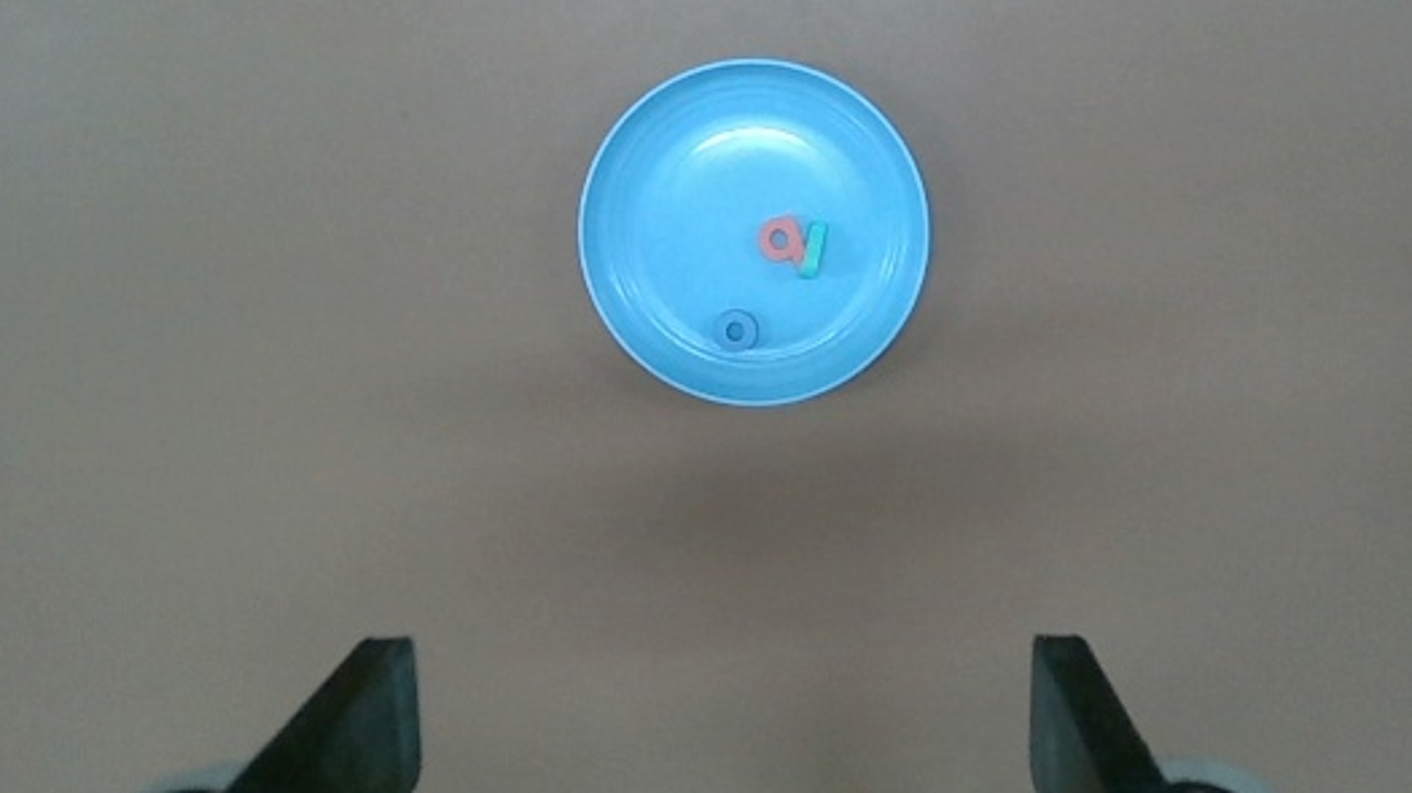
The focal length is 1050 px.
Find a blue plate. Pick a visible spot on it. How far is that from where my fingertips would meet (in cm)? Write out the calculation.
Where the fingertips would meet: pixel (728, 658), depth ≈ 16.4 cm
Blue plate: pixel (751, 197), depth ≈ 60.5 cm
Ahead = object depth - fingertip depth = 60.5 - 16.4 = 44.1 cm
Right of the fingertips ≈ -1.4 cm
Down from the fingertips ≈ -10.1 cm
Total distance = sqrt(ahead^2 + right^2 + down^2) = sqrt(44.1^2 + (-1.4)^2 + (-10.1)^2) = 45.3 cm
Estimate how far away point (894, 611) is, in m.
0.65
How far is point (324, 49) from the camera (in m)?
0.59
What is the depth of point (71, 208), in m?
0.61
